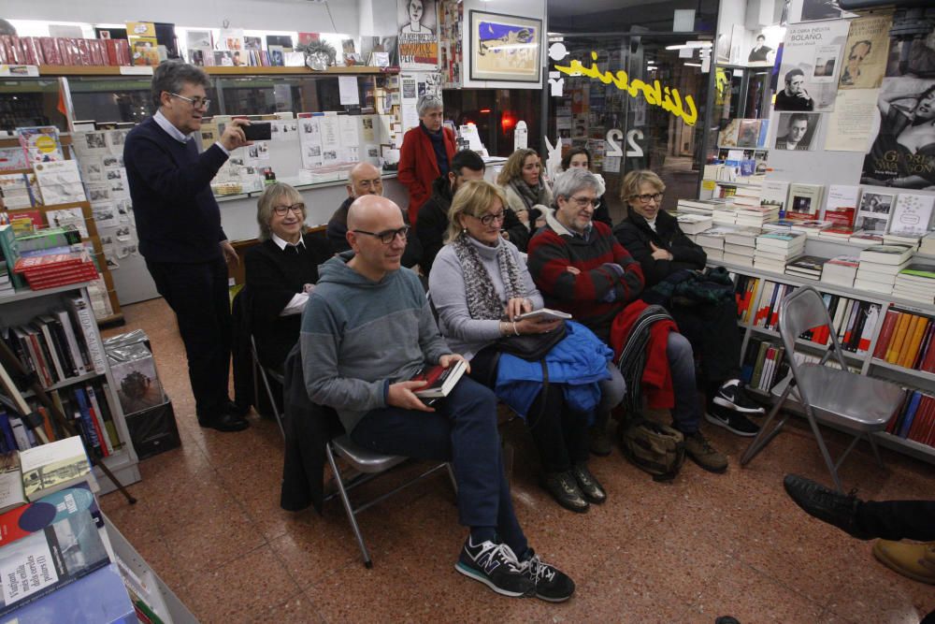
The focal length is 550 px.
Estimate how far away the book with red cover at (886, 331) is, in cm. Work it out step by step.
Edge pixels: (893, 311), (878, 358)
Real span ≈ 24.2 cm
Span in pixels = √((893 − 878)² + (358 − 311)²) = 49 px
Depth = focal length × real span ÷ span in pixels = 550 × 24.2 ÷ 49 = 271.6 cm
